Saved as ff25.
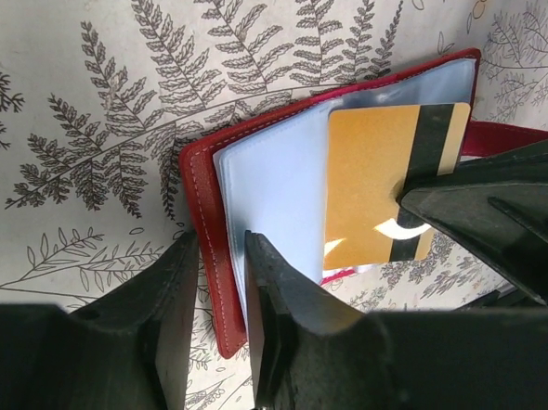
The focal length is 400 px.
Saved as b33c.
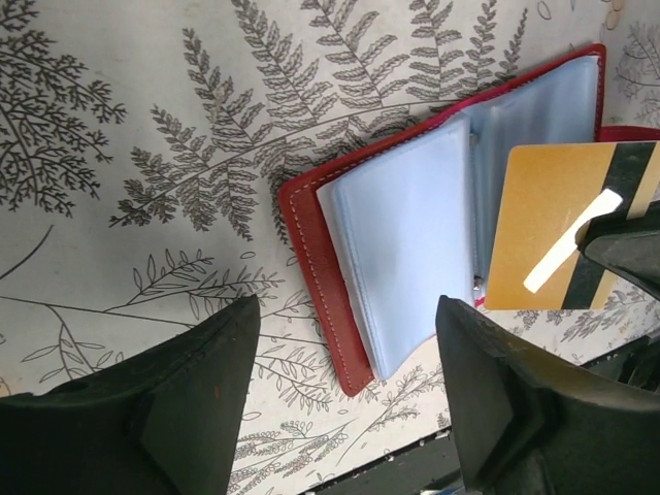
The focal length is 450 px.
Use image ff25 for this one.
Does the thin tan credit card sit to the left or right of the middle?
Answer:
right
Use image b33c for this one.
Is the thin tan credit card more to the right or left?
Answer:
right
